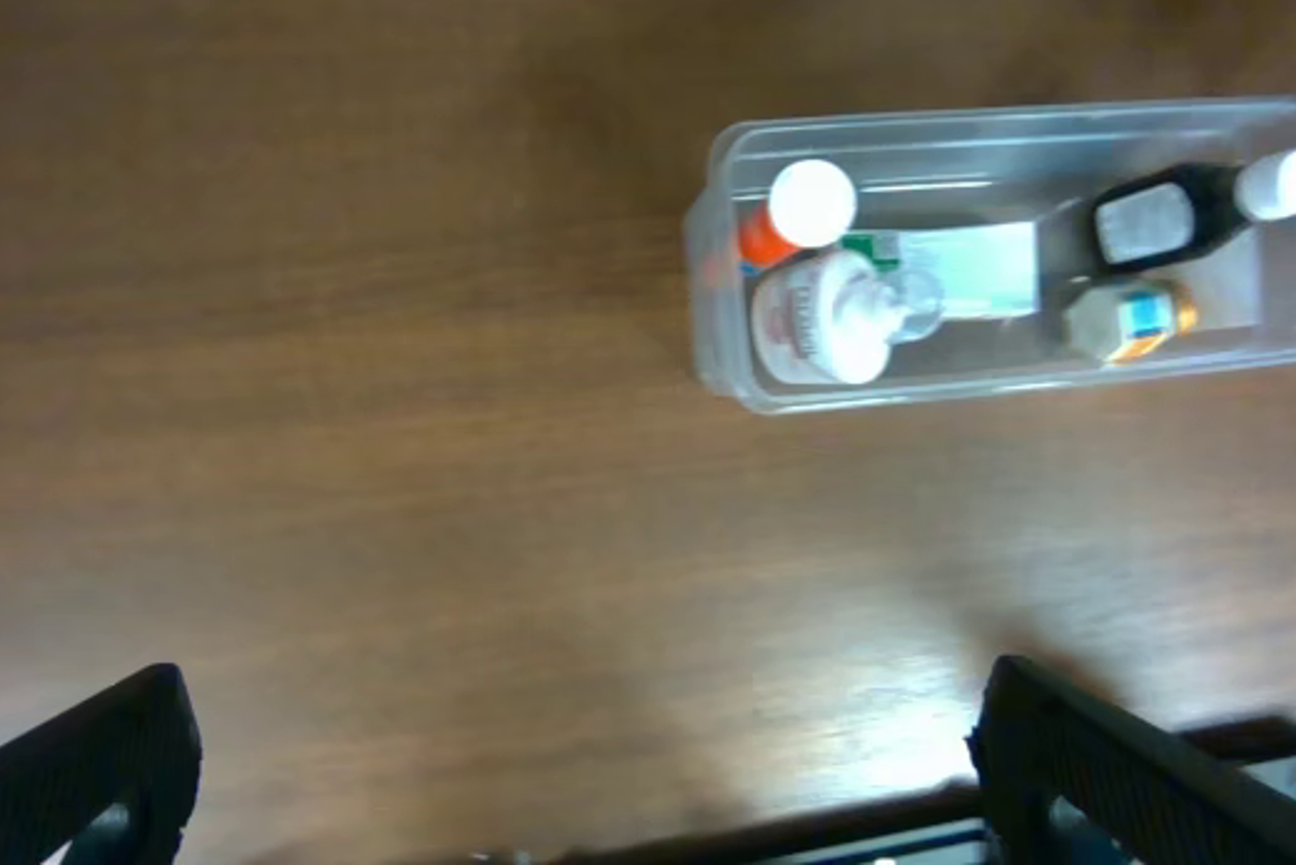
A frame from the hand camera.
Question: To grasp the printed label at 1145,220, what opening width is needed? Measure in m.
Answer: About 0.035 metres, judging by the image.

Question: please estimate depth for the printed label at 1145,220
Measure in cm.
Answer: Looks like 45.1 centimetres.

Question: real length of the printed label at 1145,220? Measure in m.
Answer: I'd guess 0.051 metres.

